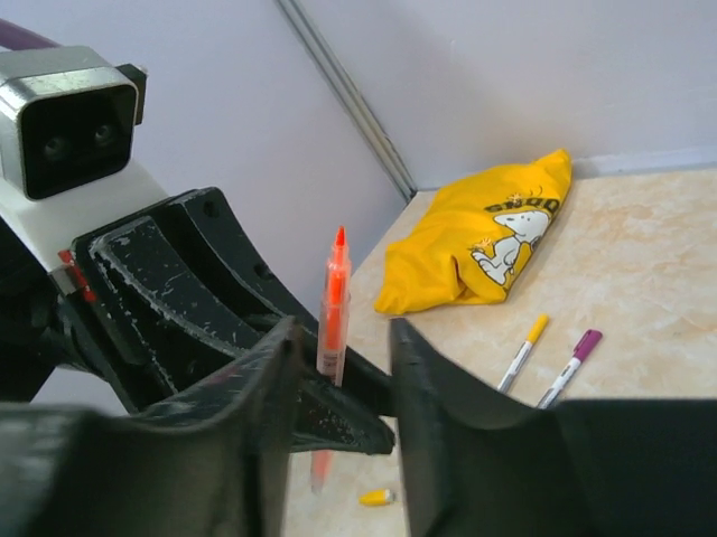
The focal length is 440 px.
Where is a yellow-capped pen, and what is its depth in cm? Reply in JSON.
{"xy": [384, 497], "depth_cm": 47.4}
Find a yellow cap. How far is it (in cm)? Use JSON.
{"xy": [539, 327], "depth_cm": 52.0}
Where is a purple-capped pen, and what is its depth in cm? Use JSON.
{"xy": [584, 347], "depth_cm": 46.6}
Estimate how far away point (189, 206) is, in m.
0.17
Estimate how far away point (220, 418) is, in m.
0.07
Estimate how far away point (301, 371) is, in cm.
14.8
